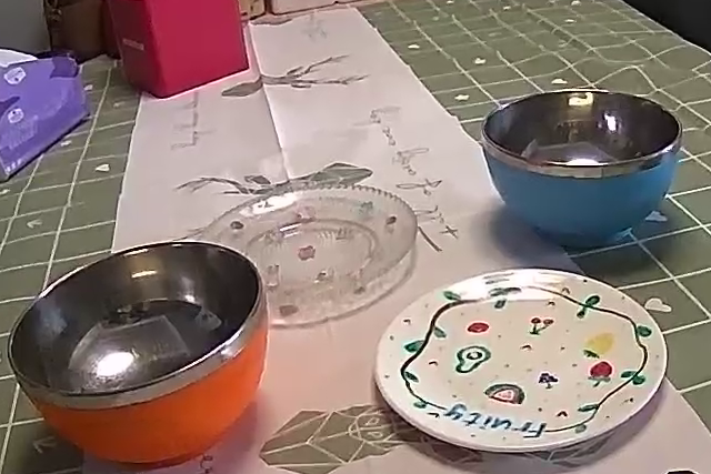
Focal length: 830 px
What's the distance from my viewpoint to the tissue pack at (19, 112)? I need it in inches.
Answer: approx. 29.1 in
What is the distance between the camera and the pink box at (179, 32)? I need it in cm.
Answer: approx. 85.5 cm
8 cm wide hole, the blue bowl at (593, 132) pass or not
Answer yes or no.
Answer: no
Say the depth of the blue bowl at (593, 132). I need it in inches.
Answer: approx. 21.4 in
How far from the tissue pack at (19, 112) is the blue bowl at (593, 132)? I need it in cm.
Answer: approx. 54.4 cm
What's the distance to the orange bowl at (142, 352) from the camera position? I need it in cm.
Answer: approx. 39.9 cm
